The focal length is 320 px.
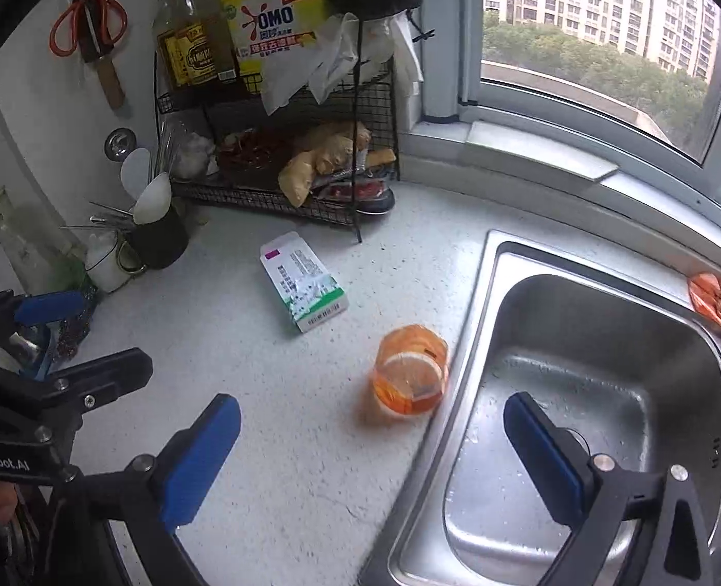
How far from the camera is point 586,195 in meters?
0.321

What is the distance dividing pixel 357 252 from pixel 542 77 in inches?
15.17

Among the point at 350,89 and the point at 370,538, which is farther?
the point at 350,89

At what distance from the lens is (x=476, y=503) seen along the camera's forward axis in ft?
1.087

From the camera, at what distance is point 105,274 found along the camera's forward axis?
34.3 centimetres

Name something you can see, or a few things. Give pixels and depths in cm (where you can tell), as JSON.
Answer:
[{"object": "stainless steel sink", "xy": [601, 391], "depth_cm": 38.4}, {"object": "orange wrapper", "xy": [718, 298]}, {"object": "crumpled orange translucent plastic cup", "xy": [409, 371], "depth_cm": 21.4}]

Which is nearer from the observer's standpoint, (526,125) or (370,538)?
(370,538)

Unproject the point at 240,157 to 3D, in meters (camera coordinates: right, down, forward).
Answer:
(-0.174, -0.195, 0.398)

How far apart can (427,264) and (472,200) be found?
138 millimetres

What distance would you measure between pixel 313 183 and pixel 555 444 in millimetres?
336

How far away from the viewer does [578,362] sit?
15.79 inches

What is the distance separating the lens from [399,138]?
39.0 centimetres

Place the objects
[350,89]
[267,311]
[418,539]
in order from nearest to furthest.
[418,539] → [350,89] → [267,311]

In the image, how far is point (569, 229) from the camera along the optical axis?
355 millimetres

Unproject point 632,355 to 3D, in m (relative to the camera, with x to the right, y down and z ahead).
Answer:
(0.411, 0.091, 0.333)

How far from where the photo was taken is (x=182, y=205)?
456 millimetres

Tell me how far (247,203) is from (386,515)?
406mm

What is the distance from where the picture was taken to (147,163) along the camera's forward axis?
0.343 metres
